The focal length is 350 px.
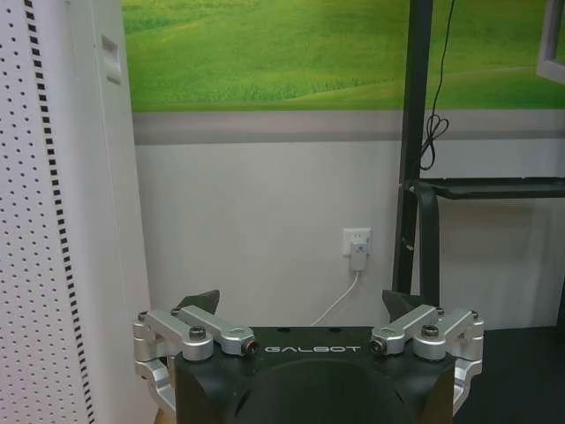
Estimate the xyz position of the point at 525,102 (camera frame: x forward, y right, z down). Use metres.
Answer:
(1.011, 0.710, -0.336)

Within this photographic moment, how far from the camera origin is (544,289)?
115.6cm

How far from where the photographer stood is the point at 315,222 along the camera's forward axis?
1036 millimetres

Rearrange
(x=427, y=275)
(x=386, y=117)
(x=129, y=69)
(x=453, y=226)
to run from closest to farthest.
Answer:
(x=427, y=275) < (x=129, y=69) < (x=386, y=117) < (x=453, y=226)

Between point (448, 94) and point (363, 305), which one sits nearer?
point (448, 94)

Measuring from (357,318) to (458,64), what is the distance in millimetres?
808

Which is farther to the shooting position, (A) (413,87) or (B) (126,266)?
(A) (413,87)

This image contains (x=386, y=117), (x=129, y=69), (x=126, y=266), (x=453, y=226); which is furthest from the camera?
(x=453, y=226)

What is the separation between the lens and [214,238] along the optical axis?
1019 millimetres

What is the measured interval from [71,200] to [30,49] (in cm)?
19.8

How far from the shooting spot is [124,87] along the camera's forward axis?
68.6 centimetres

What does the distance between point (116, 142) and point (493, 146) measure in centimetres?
102.0

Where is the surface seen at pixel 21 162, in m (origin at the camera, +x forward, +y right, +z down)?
(0.469, -0.355, -0.073)

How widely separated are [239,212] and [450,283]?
71.5 centimetres

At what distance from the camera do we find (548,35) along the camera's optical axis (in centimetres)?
97.5

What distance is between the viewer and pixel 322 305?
43.20 inches

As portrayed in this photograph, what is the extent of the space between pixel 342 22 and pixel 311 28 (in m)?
0.085

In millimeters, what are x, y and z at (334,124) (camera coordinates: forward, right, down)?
(977, 142, -257)

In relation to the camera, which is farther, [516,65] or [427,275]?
[516,65]

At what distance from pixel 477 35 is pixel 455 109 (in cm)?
20.0

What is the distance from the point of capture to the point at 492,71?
0.984 metres

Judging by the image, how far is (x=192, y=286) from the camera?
3.437ft

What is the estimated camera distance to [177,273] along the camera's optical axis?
1.035m
